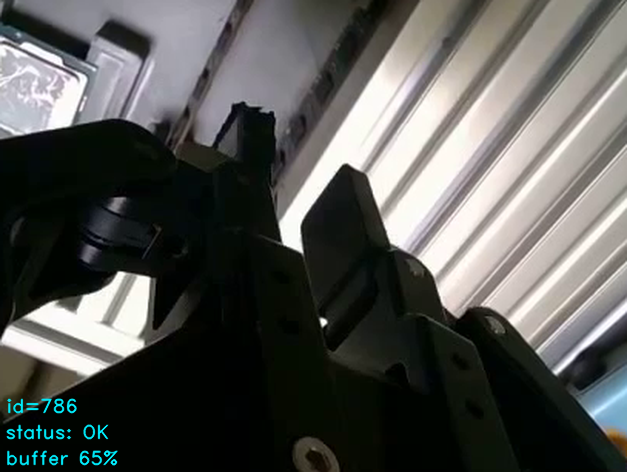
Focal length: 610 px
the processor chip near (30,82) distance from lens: 20 cm.
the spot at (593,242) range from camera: 26 cm.
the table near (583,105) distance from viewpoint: 23 cm.
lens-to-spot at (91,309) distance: 27 cm.
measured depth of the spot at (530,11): 21 cm.
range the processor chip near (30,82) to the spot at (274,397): 17 cm.
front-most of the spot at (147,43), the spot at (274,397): The spot at (274,397).
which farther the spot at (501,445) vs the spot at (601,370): The spot at (601,370).
